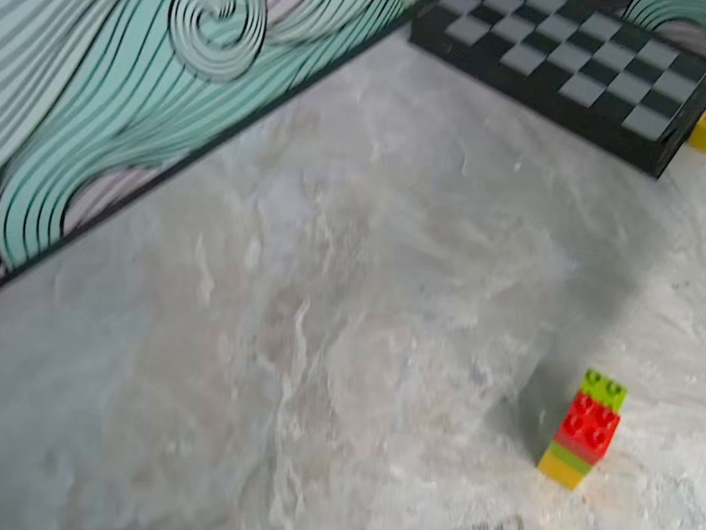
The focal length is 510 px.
Which is more close to camera, pixel (x=508, y=512) or pixel (x=409, y=221)?
Answer: pixel (x=508, y=512)
Please tell me the depth of pixel (x=583, y=231) as seen from the camera. Round it. Write numbers in words.
Answer: forty-eight centimetres
how far away is pixel (x=508, y=512) from pixel (x=409, y=221)
Round it. Write numbers in words.
Answer: twenty-seven centimetres
